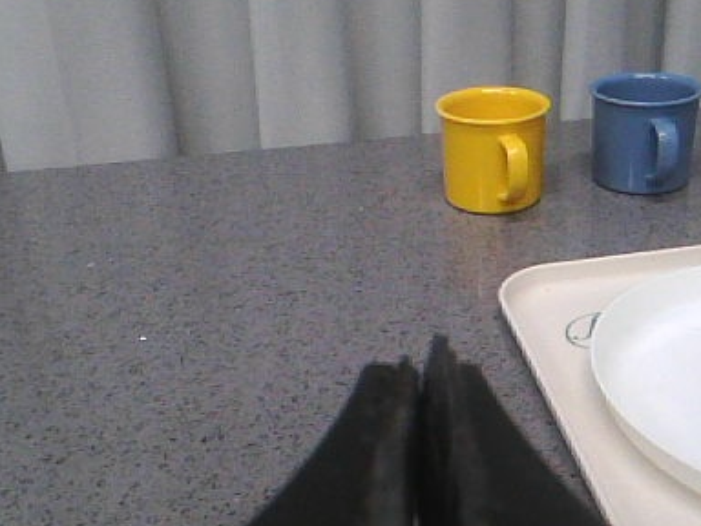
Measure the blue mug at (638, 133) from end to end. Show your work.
True size ~ 6.6 cm
Edges: (594, 133), (694, 133)
Size in pixels = 694 - 594 = 100 px
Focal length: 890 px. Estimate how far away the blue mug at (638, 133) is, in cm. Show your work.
Depth = focal length * true size / size in pixels = 890 * 6.6 / 100 = 58.7 cm
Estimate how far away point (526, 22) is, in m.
0.75
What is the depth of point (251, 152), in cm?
72.6
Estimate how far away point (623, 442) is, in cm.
37.2
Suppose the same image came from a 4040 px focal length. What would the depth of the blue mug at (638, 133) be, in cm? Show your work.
Depth = focal length * true size / size in pixels = 4040 * 6.6 / 100 = 266.6 cm
